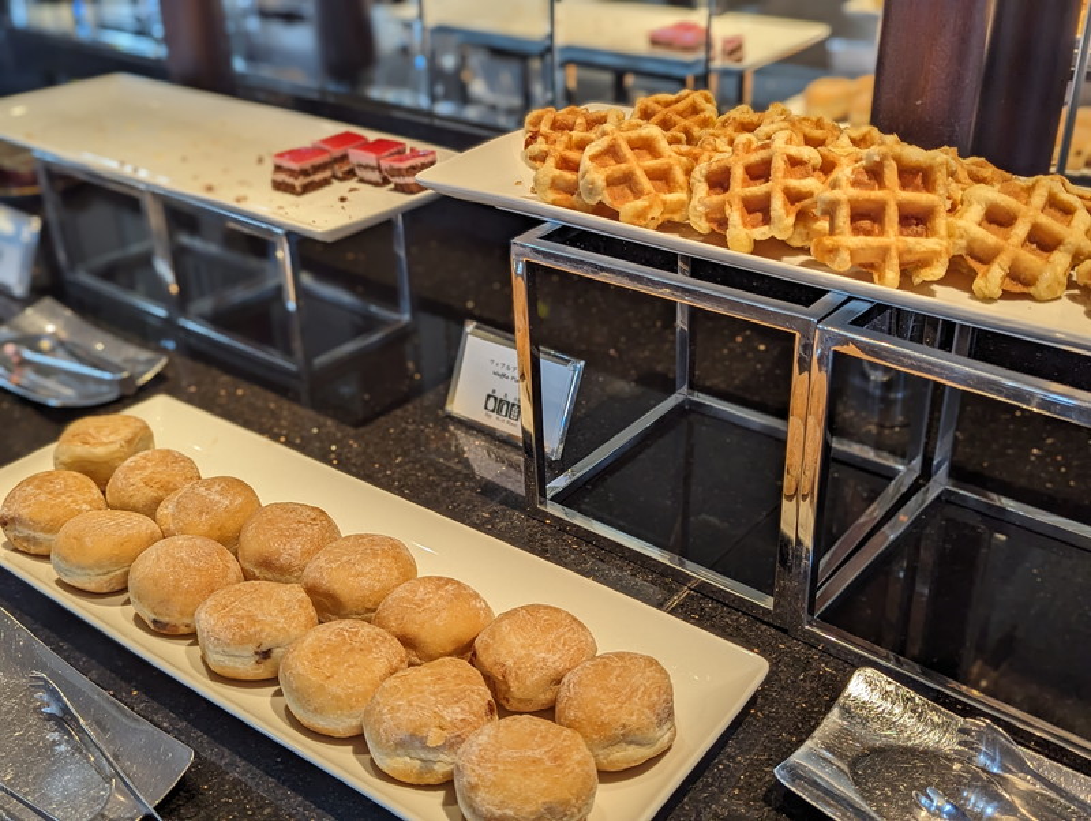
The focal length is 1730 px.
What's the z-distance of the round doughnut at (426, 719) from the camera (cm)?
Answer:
Measured from the camera, the round doughnut at (426, 719) is 89.2 centimetres away.
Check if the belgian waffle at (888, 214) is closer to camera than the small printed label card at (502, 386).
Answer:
yep
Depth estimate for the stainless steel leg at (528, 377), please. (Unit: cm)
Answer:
The stainless steel leg at (528, 377) lies at roughly 112.7 centimetres from the camera.
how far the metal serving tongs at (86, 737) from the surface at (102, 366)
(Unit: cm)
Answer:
Straight-line distance, the metal serving tongs at (86, 737) to the surface at (102, 366): 50.7 centimetres.
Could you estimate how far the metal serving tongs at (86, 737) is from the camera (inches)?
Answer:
From the lens, the metal serving tongs at (86, 737) is about 37.8 inches away.
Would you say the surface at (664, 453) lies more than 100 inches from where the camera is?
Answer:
nope
